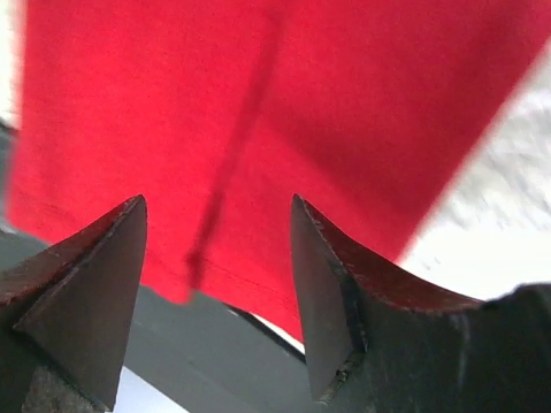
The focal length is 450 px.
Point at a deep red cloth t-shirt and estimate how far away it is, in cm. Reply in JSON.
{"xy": [244, 45], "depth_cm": 19.5}
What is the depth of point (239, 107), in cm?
21.0
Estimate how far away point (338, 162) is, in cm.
21.1
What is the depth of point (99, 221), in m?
0.121
